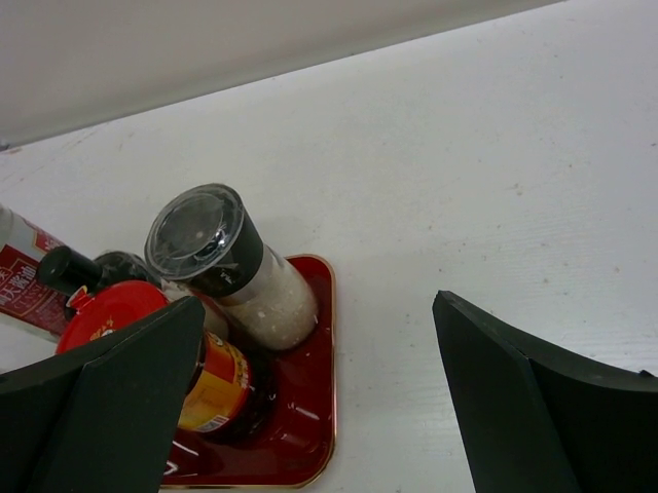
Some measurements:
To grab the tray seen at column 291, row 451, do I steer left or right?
left
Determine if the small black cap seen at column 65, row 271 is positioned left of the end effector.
Yes
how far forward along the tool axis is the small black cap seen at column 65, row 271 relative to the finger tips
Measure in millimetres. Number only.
52
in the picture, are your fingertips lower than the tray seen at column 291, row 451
No
